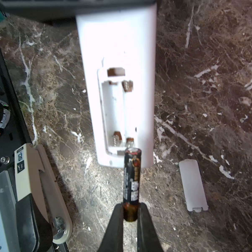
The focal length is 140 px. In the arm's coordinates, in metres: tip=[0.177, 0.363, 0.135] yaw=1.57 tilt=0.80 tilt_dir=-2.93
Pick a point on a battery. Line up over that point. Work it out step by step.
Battery: pixel (131, 183)
Going straight down, the gripper lands at: (127, 211)
Error right in the picture ≈ 0.006 m
Error up in the picture ≈ 0.017 m
Picture right, in the arm's axes = (cos(yaw), sin(yaw)) = (cos(1.57), sin(1.57)) = (0.001, 1.000)
Picture up, in the arm's axes = (-sin(yaw), cos(yaw)) = (-1.000, 0.001)
Move = error right * picture right + error up * picture up = 0.006 * (0.001, 1.000) + 0.017 * (-1.000, 0.001) = (-0.017, 0.006) m
Goal = tip + move = (0.177, 0.363) + (-0.017, 0.006) = (0.160, 0.369) m
Length of the move = sqrt((-0.017)^2 + 0.006^2) = 0.018 m
Lined up before the move (within 0.02 m)? 0.018 < 0.02, so yes
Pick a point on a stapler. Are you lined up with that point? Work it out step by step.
Stapler: pixel (31, 185)
Going straight down, the gripper lands at: (127, 211)
Error right in the picture ≈ -0.153 m
Error up in the picture ≈ 0.012 m
Picture right, in the arm's axes = (cos(yaw), sin(yaw)) = (cos(1.57), sin(1.57)) = (0.001, 1.000)
Picture up, in the arm's axes = (-sin(yaw), cos(yaw)) = (-1.000, 0.001)
Move = error right * picture right + error up * picture up = -0.153 * (0.001, 1.000) + 0.012 * (-1.000, 0.001) = (-0.012, -0.153) m
Goal = tip + move = (0.177, 0.363) + (-0.012, -0.153) = (0.165, 0.210) m
Length of the move = sqrt((-0.012)^2 + (-0.153)^2) = 0.153 m
Lined up (within 0.02 m)? 0.153 >= 0.02, so no
